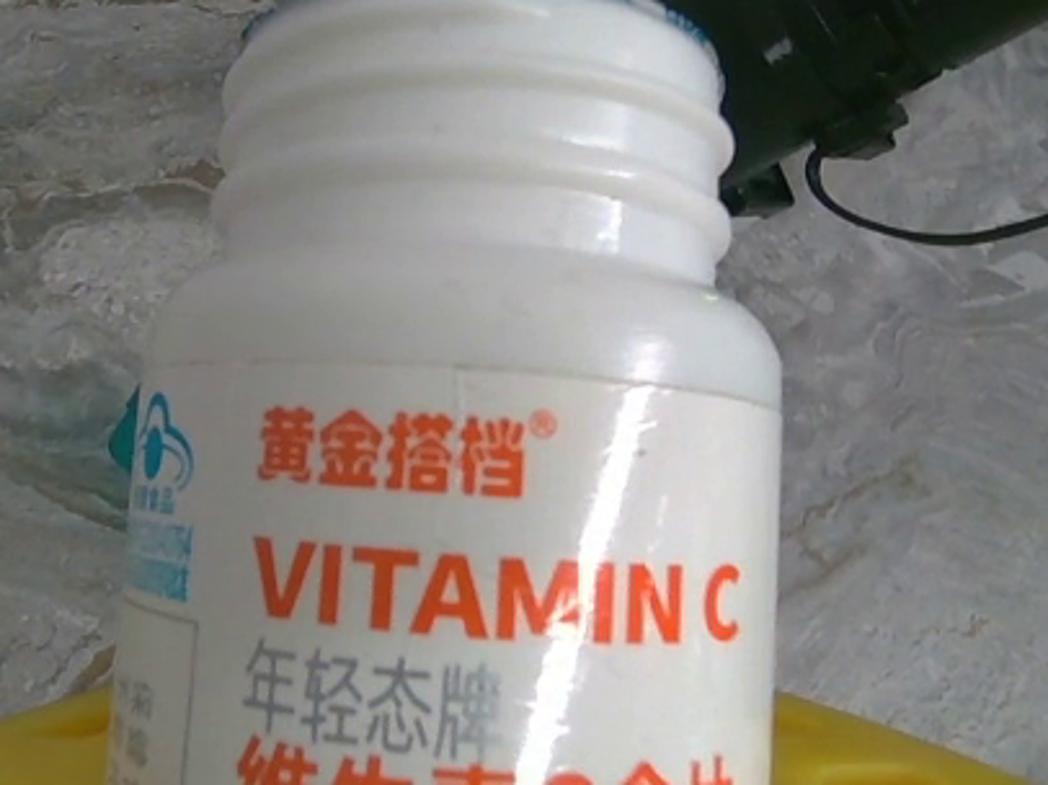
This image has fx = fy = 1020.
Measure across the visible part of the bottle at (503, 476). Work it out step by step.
Actual span ≈ 4.1 cm
Endpoints: (134, 462), (776, 488)
Span in the image = √((776 - 134)² + (488 - 462)²) = 643 px
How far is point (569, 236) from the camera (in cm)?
6.0
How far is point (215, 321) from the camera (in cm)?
6.1
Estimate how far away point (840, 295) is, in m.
0.364
